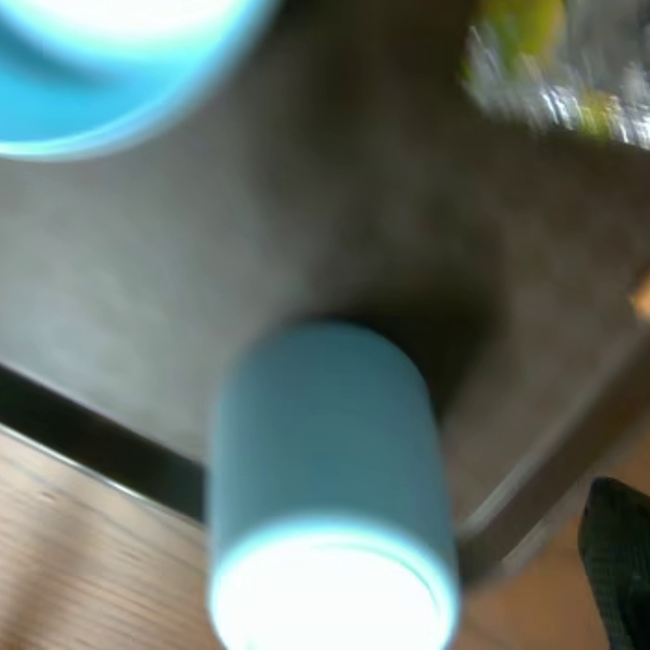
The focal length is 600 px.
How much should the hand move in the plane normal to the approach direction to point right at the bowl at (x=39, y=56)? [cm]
6.7 centimeters left; 6.7 centimeters up
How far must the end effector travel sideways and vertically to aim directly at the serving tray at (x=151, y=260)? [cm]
4.0 centimeters left; 0.6 centimeters up
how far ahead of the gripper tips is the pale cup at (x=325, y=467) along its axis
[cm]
4.3 centimeters
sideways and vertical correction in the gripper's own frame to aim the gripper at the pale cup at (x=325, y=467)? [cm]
1.2 centimeters right; 2.1 centimeters down
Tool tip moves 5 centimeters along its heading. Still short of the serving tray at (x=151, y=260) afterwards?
Yes
